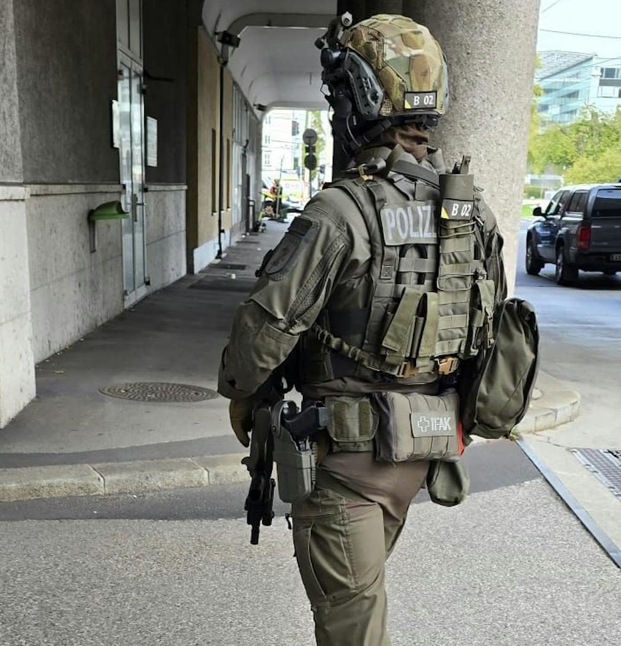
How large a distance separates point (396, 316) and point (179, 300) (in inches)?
449

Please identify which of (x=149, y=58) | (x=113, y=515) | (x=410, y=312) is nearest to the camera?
(x=410, y=312)

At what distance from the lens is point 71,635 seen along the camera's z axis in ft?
11.6

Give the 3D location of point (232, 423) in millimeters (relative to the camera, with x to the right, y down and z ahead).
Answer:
(-242, 313, 2808)

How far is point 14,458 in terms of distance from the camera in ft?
18.0

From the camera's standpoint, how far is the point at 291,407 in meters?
2.62

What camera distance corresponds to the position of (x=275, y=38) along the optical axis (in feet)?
89.5

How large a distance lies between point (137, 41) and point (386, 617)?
11720mm

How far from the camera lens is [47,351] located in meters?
8.61

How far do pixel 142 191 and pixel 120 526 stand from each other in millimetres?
9286

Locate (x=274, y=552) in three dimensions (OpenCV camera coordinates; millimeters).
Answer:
(-183, 1145, 4484)

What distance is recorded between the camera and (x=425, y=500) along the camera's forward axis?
5363mm

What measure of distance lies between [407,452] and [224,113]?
22263 millimetres

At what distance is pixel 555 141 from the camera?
80.6 metres

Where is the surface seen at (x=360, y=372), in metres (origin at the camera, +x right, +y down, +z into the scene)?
(0.14, 0.14, 2.60)

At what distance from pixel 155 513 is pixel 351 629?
8.78 feet

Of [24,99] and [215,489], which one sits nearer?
[215,489]

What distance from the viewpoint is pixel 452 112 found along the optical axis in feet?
22.8

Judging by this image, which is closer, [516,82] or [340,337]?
[340,337]

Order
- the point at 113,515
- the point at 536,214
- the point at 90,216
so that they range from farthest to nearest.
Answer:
the point at 536,214 → the point at 90,216 → the point at 113,515

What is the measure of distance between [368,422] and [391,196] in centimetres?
63

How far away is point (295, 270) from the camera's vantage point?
242 centimetres

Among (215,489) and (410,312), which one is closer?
(410,312)
